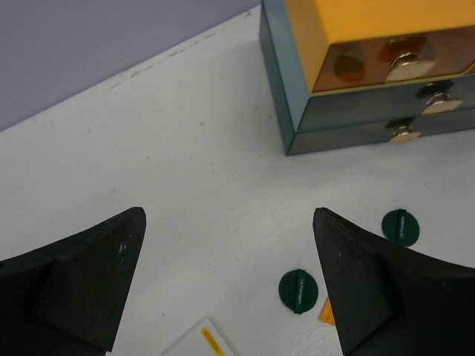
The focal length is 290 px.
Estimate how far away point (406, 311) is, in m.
0.07
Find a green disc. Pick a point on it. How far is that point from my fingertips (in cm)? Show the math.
Where the fingertips would meet: pixel (228, 213), depth: about 14.9 cm
Green disc: pixel (401, 230), depth: about 39.6 cm
Forward = object depth - fingertip depth = 39.6 - 14.9 = 24.7 cm
Right of the fingertips: about 23.0 cm
Down from the fingertips: about 5.1 cm
Straight-line distance = sqrt(forward^2 + right^2 + down^2) = sqrt(24.7^2 + 23.0^2 + 5.1^2) = 34.1 cm
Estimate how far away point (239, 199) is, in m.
0.42
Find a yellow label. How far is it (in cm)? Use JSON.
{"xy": [205, 331], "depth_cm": 35.5}
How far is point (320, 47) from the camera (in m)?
0.24
